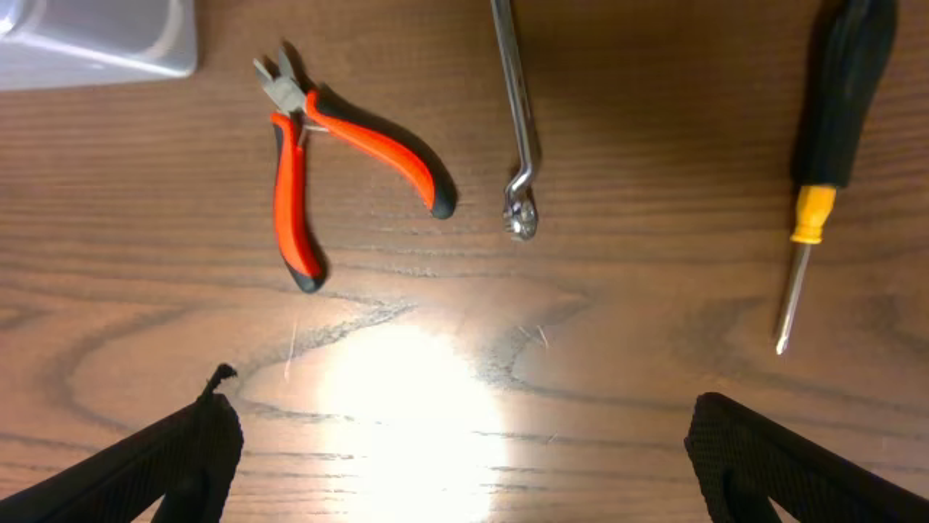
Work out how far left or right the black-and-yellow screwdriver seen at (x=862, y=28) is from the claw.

15.2 centimeters right

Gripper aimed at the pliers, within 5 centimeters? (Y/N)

N

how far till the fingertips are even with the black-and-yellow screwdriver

Roughly 12.8 centimeters

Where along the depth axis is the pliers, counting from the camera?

Roughly 20.4 centimeters

